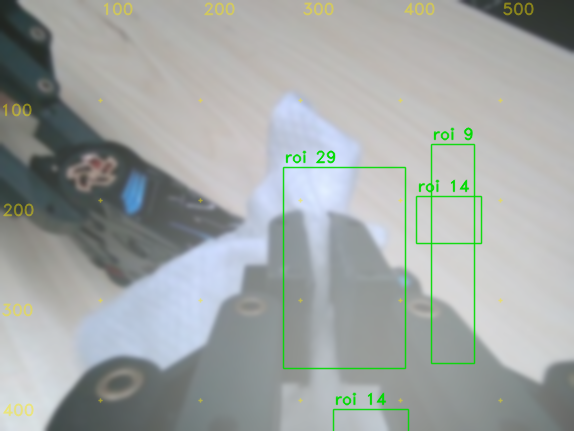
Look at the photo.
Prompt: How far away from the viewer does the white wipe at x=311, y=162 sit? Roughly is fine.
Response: 12 centimeters

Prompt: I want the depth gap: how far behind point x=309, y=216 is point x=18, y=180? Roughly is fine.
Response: 3 centimeters

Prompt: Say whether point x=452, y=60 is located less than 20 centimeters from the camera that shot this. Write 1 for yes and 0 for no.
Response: 0

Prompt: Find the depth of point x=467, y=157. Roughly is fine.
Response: 26 centimeters

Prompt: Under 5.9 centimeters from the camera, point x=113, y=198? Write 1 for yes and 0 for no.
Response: 0

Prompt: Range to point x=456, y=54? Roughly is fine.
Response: 35 centimeters

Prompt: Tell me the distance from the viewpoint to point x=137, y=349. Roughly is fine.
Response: 10 centimeters

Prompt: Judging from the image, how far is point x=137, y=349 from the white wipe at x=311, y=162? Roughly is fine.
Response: 7 centimeters

